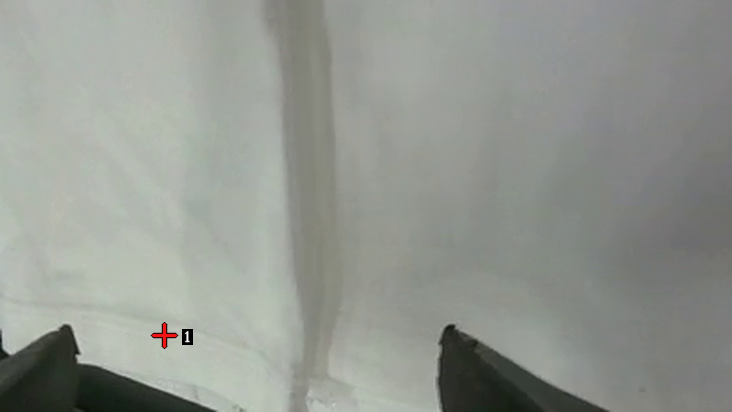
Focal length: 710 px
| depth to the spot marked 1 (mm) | 237 |
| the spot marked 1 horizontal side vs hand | left |
